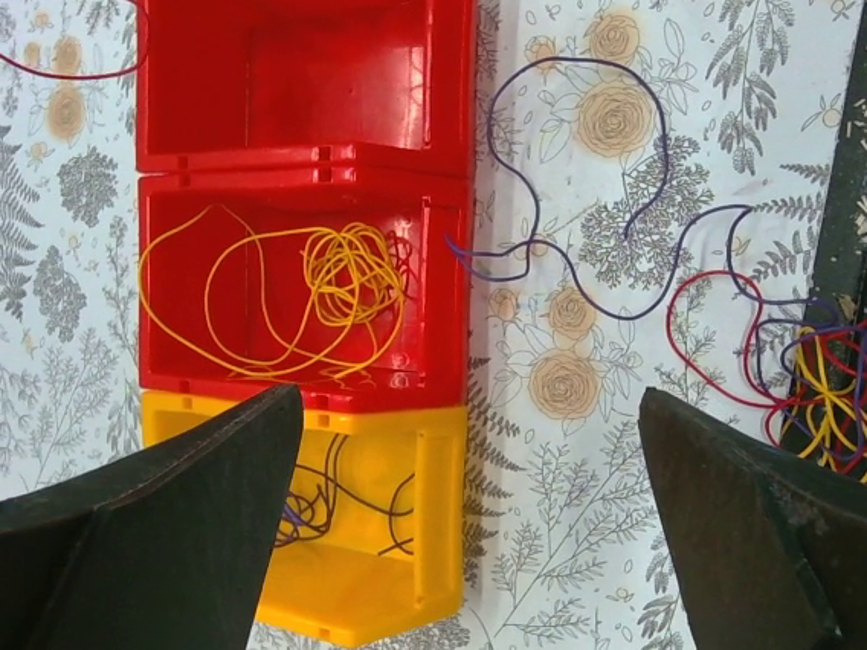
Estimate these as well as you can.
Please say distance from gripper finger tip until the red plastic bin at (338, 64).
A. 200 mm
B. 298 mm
B
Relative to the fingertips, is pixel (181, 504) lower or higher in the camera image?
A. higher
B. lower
B
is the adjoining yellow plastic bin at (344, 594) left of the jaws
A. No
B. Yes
B
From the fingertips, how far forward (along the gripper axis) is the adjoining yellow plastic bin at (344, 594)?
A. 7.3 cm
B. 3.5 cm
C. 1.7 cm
C
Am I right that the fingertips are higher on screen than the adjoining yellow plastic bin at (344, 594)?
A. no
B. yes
B
